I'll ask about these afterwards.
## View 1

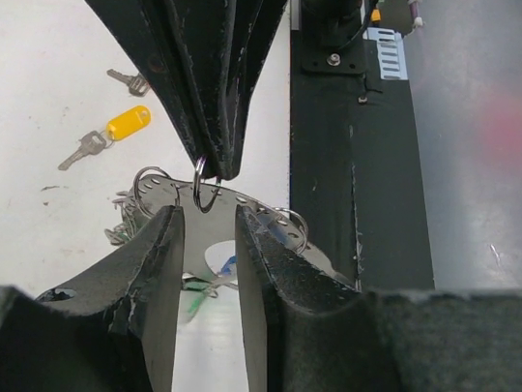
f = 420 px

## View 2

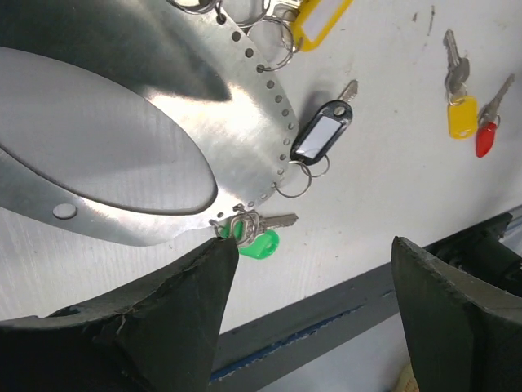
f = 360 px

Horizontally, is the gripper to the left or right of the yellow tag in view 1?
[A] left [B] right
[B]
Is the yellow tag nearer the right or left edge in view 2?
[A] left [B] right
[B]
